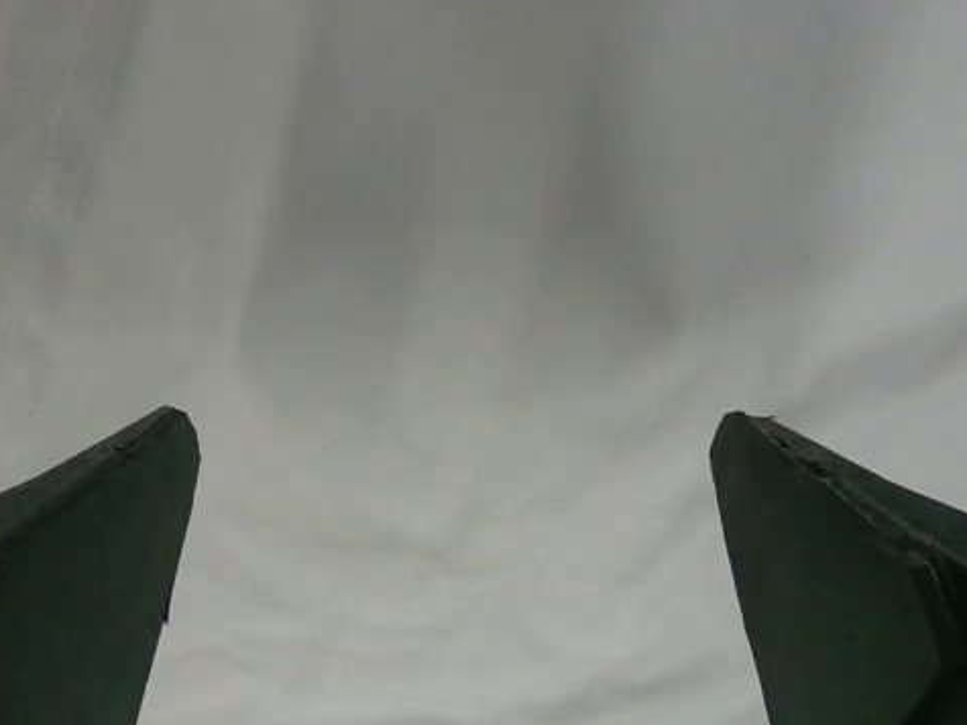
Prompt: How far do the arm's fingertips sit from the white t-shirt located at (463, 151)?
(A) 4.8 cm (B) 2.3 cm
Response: A

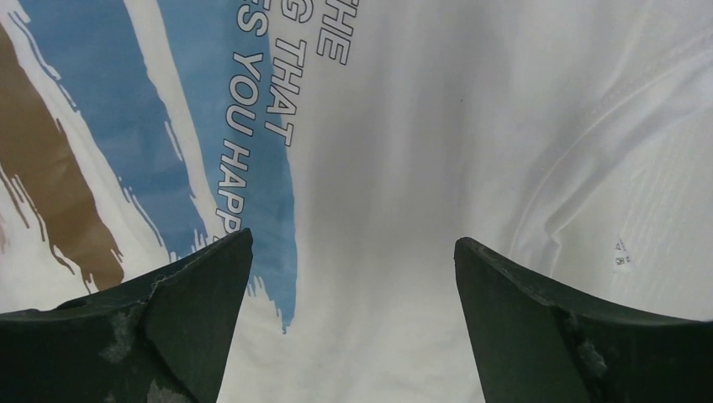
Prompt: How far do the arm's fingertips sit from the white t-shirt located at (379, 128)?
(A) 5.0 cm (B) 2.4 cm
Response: A

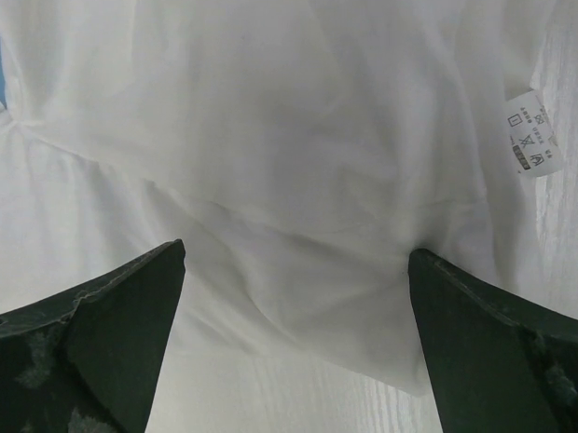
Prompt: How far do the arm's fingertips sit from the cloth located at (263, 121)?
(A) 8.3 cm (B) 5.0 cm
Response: B

